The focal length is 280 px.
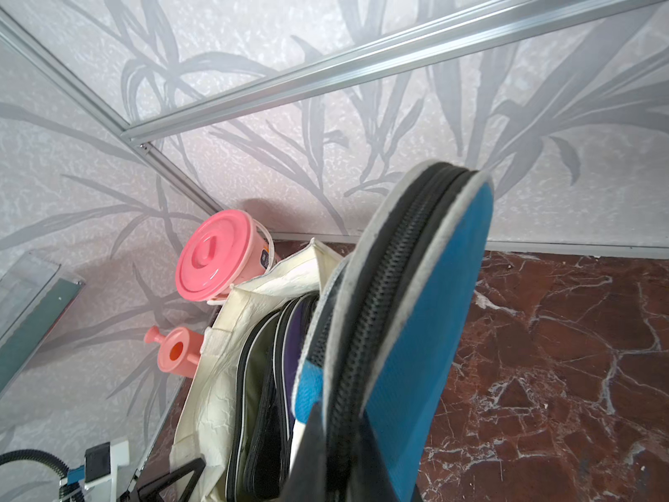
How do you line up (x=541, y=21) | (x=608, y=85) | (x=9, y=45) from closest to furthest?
(x=541, y=21) < (x=608, y=85) < (x=9, y=45)

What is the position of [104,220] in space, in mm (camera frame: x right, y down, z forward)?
(-526, -65, 643)

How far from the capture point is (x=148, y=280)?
72.9 cm

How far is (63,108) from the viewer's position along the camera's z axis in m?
0.573

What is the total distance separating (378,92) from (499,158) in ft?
0.664

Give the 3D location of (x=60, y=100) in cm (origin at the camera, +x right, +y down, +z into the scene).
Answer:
(-55.1, -28.3, 56.8)

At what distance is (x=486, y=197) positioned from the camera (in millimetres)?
99

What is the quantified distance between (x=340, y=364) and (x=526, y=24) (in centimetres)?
32.8

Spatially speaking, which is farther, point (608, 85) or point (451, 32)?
point (608, 85)

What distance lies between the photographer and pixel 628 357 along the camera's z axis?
1.283 feet

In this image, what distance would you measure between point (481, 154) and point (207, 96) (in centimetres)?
47.1

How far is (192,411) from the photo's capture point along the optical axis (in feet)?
1.374

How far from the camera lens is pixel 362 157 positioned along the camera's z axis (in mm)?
509

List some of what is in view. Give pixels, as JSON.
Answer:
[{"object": "teal case", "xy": [429, 313]}]

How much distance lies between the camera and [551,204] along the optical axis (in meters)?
0.458

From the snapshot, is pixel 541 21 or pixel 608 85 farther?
pixel 608 85

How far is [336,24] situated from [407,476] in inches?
16.03

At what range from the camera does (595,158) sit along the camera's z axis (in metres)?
0.373
